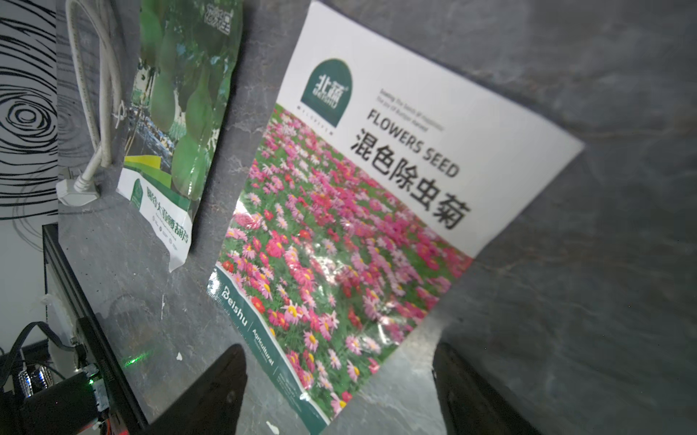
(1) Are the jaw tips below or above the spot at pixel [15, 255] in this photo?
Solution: below
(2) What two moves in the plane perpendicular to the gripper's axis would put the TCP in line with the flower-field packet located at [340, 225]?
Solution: left: 0.001 metres and up: 0.035 metres
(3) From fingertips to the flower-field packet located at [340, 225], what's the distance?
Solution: 0.050 metres
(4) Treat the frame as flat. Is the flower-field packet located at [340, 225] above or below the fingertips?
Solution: above
